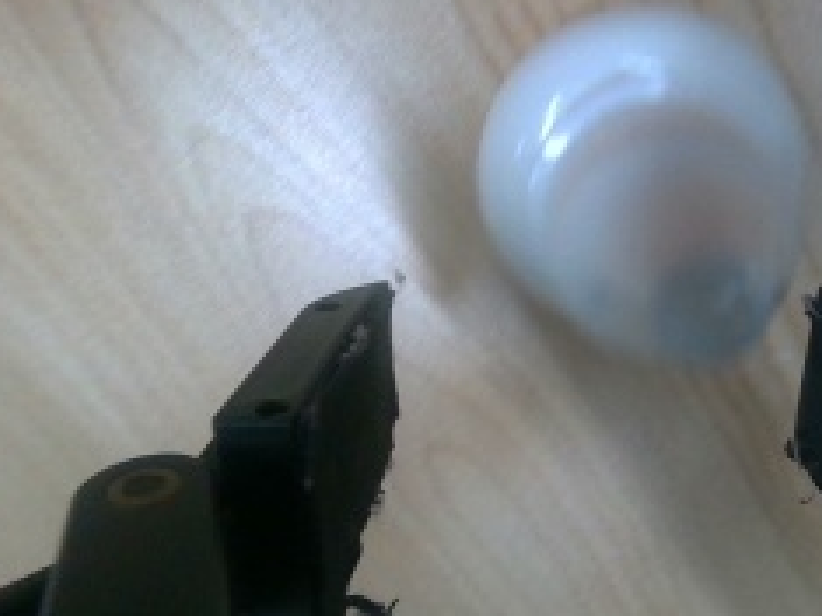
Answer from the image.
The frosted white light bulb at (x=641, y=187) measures 5.2 cm across.
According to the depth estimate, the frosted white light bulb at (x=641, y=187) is 12.1 cm from the camera.
